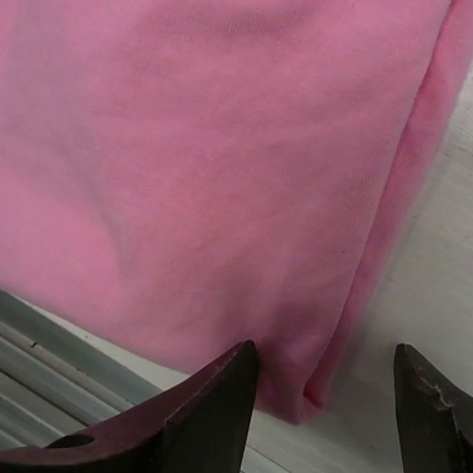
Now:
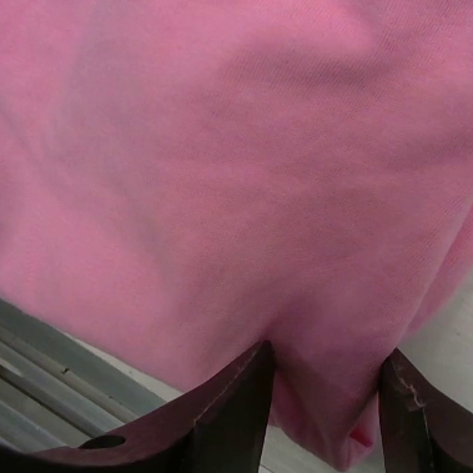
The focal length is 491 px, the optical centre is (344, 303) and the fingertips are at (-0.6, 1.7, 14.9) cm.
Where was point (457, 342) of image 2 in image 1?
[391, 288]
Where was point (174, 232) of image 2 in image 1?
[108, 187]
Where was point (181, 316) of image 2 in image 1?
[123, 272]
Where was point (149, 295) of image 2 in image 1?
[92, 253]
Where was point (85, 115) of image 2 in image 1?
[24, 82]
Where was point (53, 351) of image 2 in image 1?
[20, 325]
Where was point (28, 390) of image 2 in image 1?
out of view
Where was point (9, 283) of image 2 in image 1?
out of view
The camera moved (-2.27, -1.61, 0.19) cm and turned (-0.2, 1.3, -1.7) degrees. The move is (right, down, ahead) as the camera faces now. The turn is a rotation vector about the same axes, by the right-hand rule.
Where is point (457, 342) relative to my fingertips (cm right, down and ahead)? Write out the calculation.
Match in image 1: (391, 288)
Lens distortion: small
Corrected for the turn = (391, 288) rotated by (0.2, -1.3, 1.7) degrees = (380, 288)
Parallax in x = 380 - 457 = -77 px
Pixels from centre = 380 - 344 = 36 px
Depth = (focal length · move right - pixels from centre · move ahead) / parallax = (491 · (-2.27) - 36 · 0.19) / (-77) = (-1114.57 - 6.84) / (-77) = -1121.41 / (-77) = 14.6 cm
Right of the camera = (x - centre x) · depth / focal length = (457 - 344) · 14.6 / 491 = 3.4 cm
Down from the camera = (y - centre y) · depth / focal length = (342 - 303) · 14.6 / 491 = 1.2 cm
From the fingertips = (right, down, depth) - fingertips = (3.4, 1.2, 14.6) - (-0.6, 1.7, 14.9) = (4.0, -0.5, -0.3) cm
Would closing now pinch that exact spot? maybe
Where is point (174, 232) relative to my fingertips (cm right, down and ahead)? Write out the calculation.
Match in image 1: (108, 187)
Lens distortion: small
Corrected for the turn = (108, 187) rotated by (0.2, -1.3, 1.7) degrees = (98, 177)
Parallax in x = 98 - 174 = -76 px
Pixels from centre = 98 - 344 = -246 px
Depth = (focal length · move right - pixels from centre · move ahead) / parallax = (491 · (-2.27) - (-246) · 0.19) / (-76) = (-1114.57 - (-46.74)) / (-76) = -1067.83 / (-76) = 14.1 cm
Right of the camera = (x - centre x) · depth / focal length = (174 - 344) · 14.1 / 491 = -4.9 cm
Down from the camera = (y - centre y) · depth / focal length = (232 - 303) · 14.1 / 491 = -2.0 cm
From the fingertips = (right, down, depth) - fingertips = (-4.9, -2.0, 14.1) - (-0.6, 1.7, 14.9) = (-4.3, -3.7, -0.8) cm
Would closing now pinch that exact spot? no
